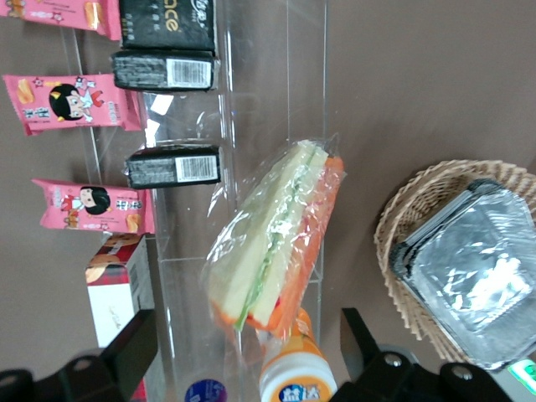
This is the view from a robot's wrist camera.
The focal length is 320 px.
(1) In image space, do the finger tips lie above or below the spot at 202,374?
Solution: above
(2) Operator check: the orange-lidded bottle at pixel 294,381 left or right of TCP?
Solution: right
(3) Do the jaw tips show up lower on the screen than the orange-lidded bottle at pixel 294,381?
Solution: no
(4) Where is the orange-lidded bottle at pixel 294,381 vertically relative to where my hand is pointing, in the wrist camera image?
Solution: 3 inches down
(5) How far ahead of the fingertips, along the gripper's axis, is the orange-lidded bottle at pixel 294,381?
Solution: ~2 inches
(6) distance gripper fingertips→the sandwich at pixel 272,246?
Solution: ~2 inches
